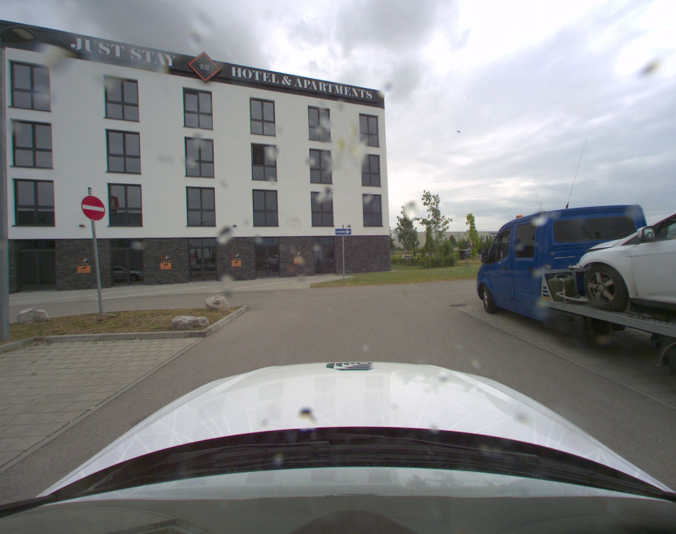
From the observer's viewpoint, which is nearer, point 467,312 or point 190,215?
point 467,312

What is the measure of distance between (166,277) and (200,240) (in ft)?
9.79

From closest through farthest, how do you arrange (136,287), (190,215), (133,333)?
(133,333), (136,287), (190,215)

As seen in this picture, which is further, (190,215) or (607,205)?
(190,215)

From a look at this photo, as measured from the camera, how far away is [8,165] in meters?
5.38

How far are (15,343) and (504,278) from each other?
9.48 meters

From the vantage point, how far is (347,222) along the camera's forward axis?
21.6 meters

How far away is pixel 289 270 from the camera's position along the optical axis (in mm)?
20277

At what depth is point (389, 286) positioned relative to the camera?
1273cm

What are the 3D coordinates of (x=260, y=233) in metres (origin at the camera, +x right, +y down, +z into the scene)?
(-5.30, -2.27, 19.66)

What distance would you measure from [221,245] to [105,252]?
6.24 meters

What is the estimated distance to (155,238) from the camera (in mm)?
17739

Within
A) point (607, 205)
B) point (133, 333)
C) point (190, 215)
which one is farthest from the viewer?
point (190, 215)

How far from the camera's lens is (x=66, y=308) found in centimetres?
1010

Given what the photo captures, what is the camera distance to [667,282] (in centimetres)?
297

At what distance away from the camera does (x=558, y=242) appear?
486cm

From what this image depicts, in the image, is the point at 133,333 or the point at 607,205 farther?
the point at 133,333

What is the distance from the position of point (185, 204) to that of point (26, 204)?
25.8 feet

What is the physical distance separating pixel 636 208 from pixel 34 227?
24.6 metres

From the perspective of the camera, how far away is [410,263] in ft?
103

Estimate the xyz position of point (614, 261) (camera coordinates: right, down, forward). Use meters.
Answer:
(3.57, -0.07, 3.56)

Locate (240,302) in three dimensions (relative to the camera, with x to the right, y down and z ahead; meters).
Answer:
(-3.27, 1.17, 9.72)

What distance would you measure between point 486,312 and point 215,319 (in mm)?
6639
